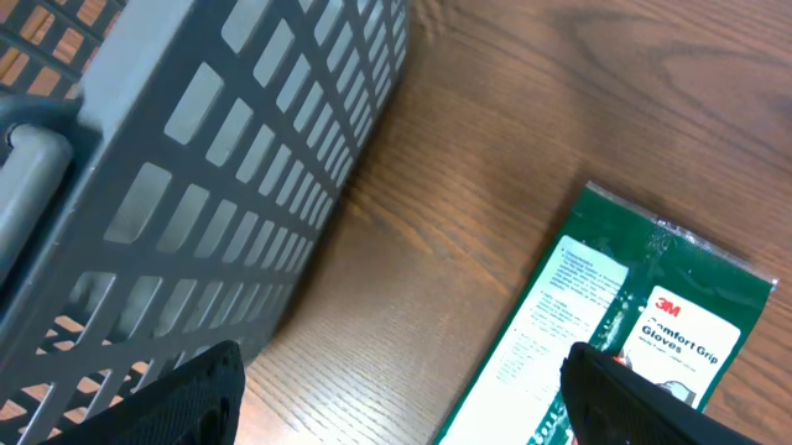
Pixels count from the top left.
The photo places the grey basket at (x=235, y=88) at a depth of 155 mm.
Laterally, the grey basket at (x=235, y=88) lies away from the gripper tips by 62 mm left.
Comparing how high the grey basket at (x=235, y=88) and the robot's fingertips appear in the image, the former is higher.
